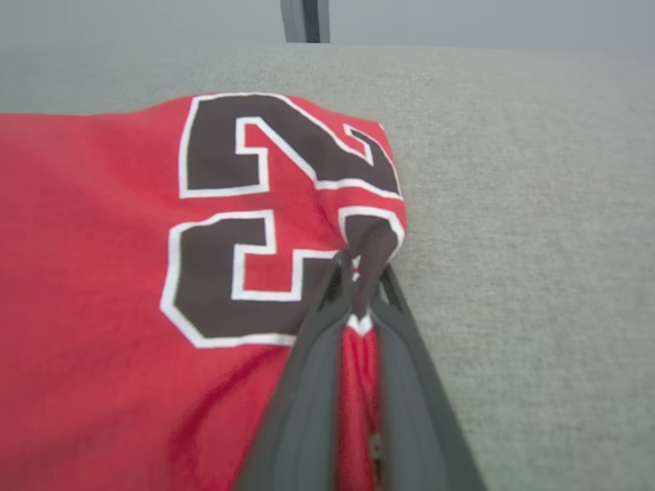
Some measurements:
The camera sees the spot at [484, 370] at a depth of 4 in.
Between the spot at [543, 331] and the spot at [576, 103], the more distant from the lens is the spot at [576, 103].
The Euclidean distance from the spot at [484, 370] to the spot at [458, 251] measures 2 in.
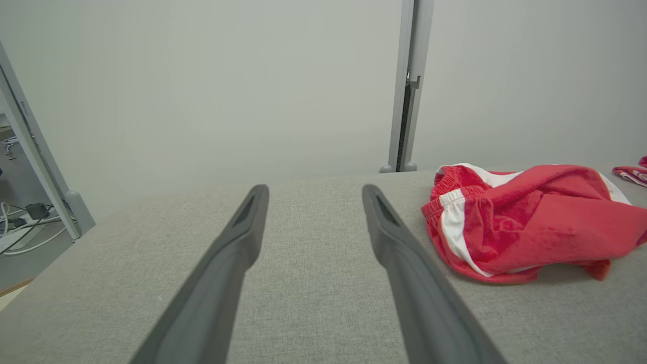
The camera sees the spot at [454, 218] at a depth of 10 in.
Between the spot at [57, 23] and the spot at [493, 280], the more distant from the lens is the spot at [57, 23].
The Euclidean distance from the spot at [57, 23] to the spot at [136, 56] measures 8 in.
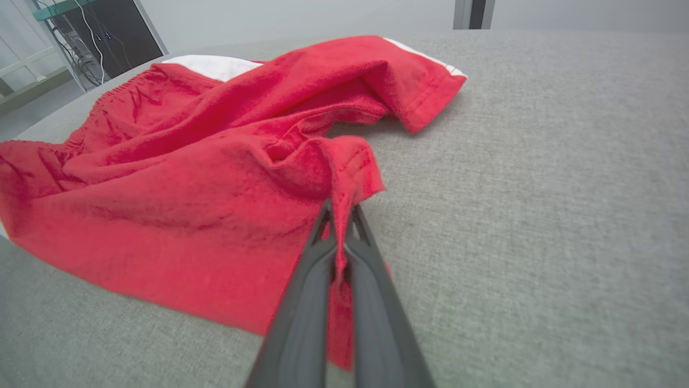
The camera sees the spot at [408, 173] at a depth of 6 in.
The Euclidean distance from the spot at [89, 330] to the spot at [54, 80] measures 101 in.
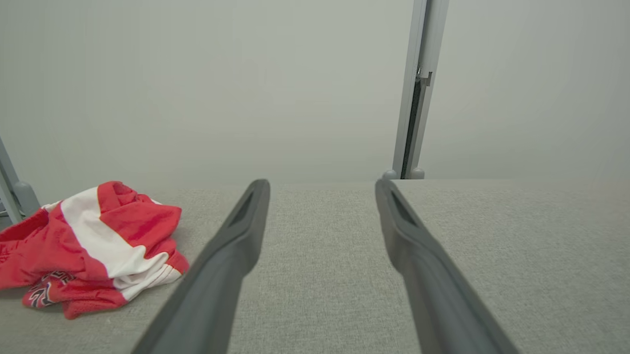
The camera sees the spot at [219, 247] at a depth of 3 in.
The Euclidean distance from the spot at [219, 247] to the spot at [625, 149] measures 48 in.
